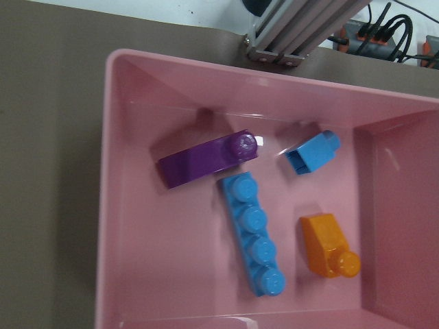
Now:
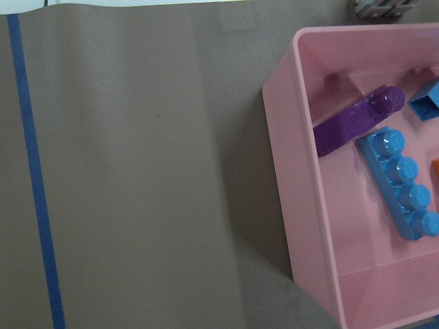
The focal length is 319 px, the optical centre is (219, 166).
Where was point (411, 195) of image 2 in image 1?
[253, 247]
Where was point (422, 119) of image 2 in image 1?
[297, 173]
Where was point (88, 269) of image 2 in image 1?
out of view
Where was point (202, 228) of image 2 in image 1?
[17, 242]
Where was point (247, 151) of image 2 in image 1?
[92, 169]
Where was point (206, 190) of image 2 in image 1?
[33, 202]
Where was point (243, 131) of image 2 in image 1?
[92, 148]
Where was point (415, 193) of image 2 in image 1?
[257, 246]
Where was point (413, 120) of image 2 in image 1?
[287, 172]
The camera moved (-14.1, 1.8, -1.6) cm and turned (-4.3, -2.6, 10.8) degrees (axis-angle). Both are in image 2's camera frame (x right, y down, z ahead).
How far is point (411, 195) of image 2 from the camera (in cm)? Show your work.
Match in image 1: (253, 247)
Lens distortion: small
With the camera's turn undone = (253, 247) rotated by (4.3, 2.6, -10.8) degrees = (279, 214)
Parallax in x = 279 - 411 = -132 px
Pixels from centre = 279 - 219 = 60 px
Depth = (focal length * move right - pixels from centre * move ahead) / parallax = (319 * (-14.1) - 60 * (-1.6)) / (-132) = (-4497.9 - (-96)) / (-132) = -4401.9 / (-132) = 33.3 cm
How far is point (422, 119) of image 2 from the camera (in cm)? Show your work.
Match in image 1: (297, 173)
Lens distortion: small
With the camera's turn undone = (297, 173) rotated by (4.3, 2.6, -10.8) degrees = (310, 133)
Parallax in x = 310 - 422 = -112 px
Pixels from centre = 310 - 219 = 91 px
Depth = (focal length * move right - pixels from centre * move ahead) / parallax = (319 * (-14.1) - 91 * (-1.6)) / (-112) = (-4497.9 - (-145.6)) / (-112) = -4352.3 / (-112) = 38.9 cm
